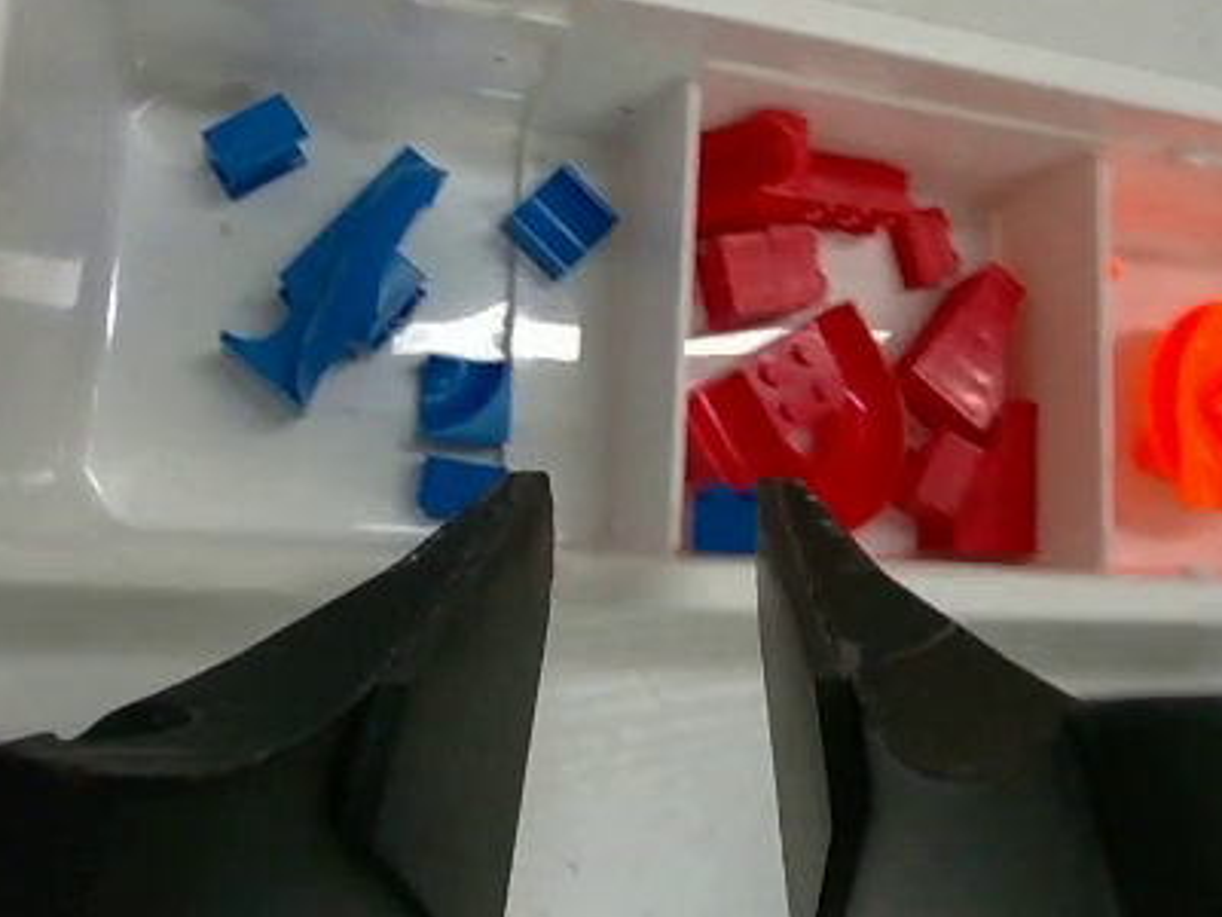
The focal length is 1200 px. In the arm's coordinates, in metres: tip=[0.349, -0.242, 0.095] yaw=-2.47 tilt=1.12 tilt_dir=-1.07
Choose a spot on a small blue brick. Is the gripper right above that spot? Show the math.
Small blue brick: pixel (563, 218)
Going straight down, the gripper lands at: (535, 544)
Error right in the image ≈ 0.002 m
Error up in the image ≈ 0.061 m
Image right, in the arm's axes = (cos(yaw), sin(yaw)) = (cos(-2.47), sin(-2.47)) = (-0.783, -0.622)
Image up, in the arm's axes = (-sin(yaw), cos(yaw)) = (0.622, -0.783)
Move = error right * image right + error up * image up = 0.002 * (-0.783, -0.622) + 0.061 * (0.622, -0.783) = (0.036, -0.049) m
New position = tip + move = (0.349, -0.242) + (0.036, -0.049) = (0.385, -0.291) m
Distance to move = sqrt(0.036^2 + (-0.049)^2) = 0.061 m
Lined up (within 0.02 m)? 0.061 >= 0.02, so no
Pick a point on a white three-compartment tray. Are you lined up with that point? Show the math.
White three-compartment tray: pixel (87, 447)
Going straight down, the gripper lands at: (535, 544)
Error right in the image ≈ -0.079 m
Error up in the image ≈ 0.014 m
Image right, in the arm's axes = (cos(yaw), sin(yaw)) = (cos(-2.47), sin(-2.47)) = (-0.783, -0.622)
Image up, in the arm's axes = (-sin(yaw), cos(yaw)) = (0.622, -0.783)
Move = error right * image right + error up * image up = -0.079 * (-0.783, -0.622) + 0.014 * (0.622, -0.783) = (0.071, 0.038) m
New position = tip + move = (0.349, -0.242) + (0.071, 0.038) = (0.420, -0.204) m
Distance to move = sqrt(0.071^2 + 0.038^2) = 0.081 m
Lined up (within 0.02 m)? 0.081 >= 0.02, so no
